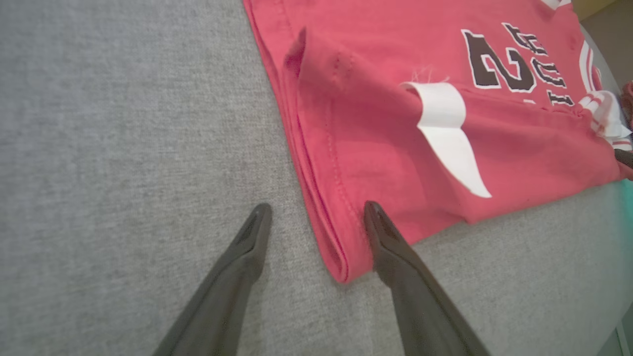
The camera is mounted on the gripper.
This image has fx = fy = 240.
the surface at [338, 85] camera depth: 3 inches.
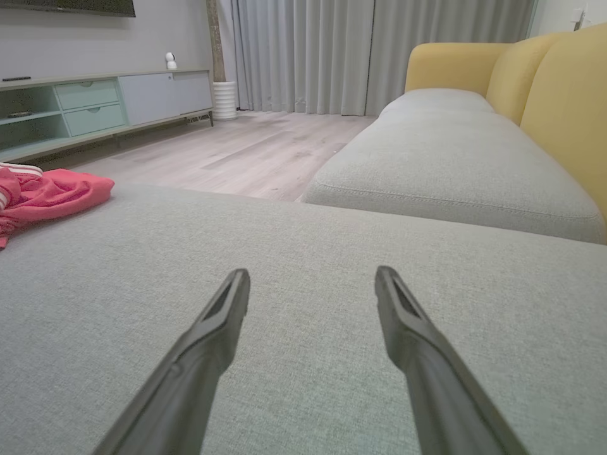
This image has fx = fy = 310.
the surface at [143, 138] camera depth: 107 inches.
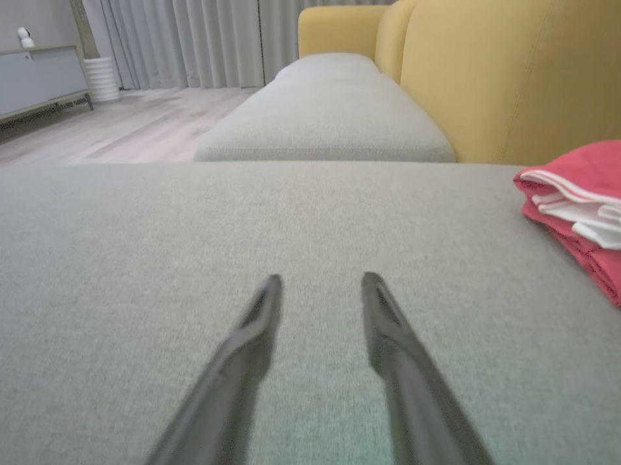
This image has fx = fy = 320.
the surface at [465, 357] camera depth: 7 inches.
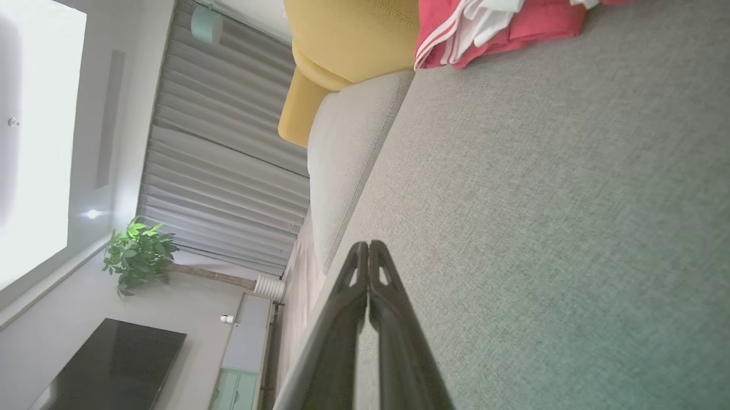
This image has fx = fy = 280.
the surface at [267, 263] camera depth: 166 inches.
